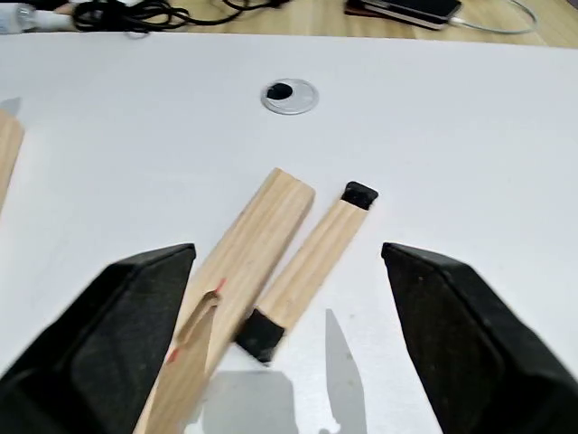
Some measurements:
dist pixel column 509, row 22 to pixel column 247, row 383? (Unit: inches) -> 22.8in
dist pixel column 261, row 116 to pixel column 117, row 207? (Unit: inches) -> 5.9in
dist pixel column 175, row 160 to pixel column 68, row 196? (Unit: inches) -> 3.3in
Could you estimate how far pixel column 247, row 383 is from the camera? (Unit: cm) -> 14.7cm
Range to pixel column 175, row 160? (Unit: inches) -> 9.1in
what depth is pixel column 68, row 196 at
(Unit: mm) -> 210mm
